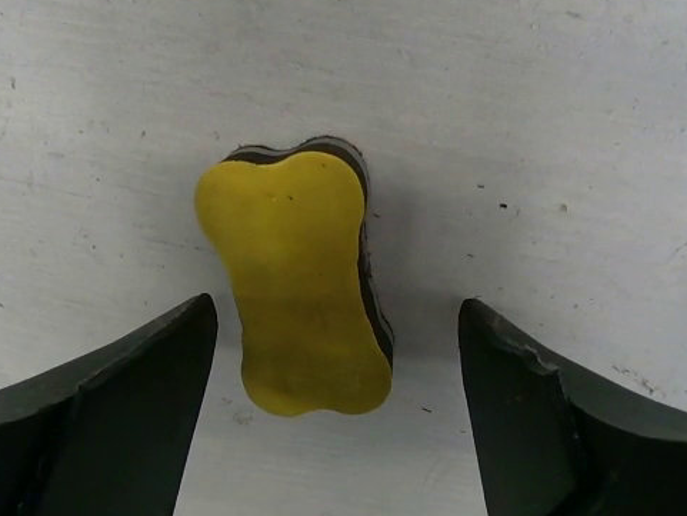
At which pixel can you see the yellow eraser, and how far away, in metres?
[299, 278], 0.134 metres

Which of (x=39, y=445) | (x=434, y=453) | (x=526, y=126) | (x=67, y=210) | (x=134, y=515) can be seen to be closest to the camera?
(x=39, y=445)

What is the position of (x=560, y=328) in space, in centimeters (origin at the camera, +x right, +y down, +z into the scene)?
(6.0, 1.9, 15.3)

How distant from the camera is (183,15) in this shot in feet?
0.426

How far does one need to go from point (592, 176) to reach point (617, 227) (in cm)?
1.6

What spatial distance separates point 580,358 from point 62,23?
0.525 ft

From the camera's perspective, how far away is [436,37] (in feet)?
0.412

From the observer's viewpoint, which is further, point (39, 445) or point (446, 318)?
point (446, 318)

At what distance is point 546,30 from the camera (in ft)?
0.401

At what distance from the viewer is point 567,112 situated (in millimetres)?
129

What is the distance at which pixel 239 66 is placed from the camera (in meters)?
0.133

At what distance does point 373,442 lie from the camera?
0.580 feet

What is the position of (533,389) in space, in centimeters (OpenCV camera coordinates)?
(3.0, 2.1, 8.9)

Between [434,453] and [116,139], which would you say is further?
[434,453]

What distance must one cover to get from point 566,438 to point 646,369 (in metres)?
0.099

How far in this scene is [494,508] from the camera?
0.371 feet

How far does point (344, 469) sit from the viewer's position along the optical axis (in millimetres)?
183

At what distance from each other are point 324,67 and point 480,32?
3.6 cm
